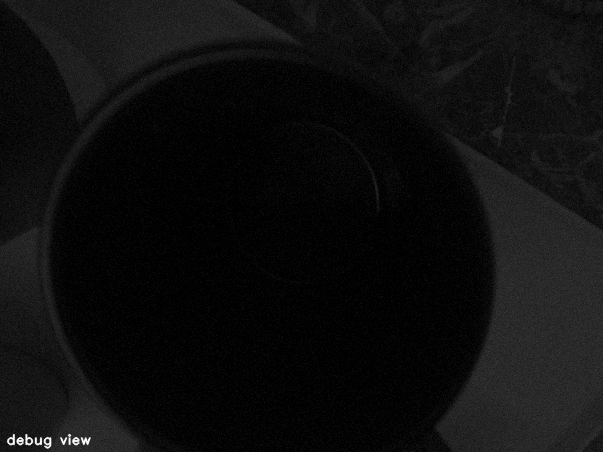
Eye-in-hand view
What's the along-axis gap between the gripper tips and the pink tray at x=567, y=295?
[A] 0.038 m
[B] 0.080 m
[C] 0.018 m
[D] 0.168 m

B

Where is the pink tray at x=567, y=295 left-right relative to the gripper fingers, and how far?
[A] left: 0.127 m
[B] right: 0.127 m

B

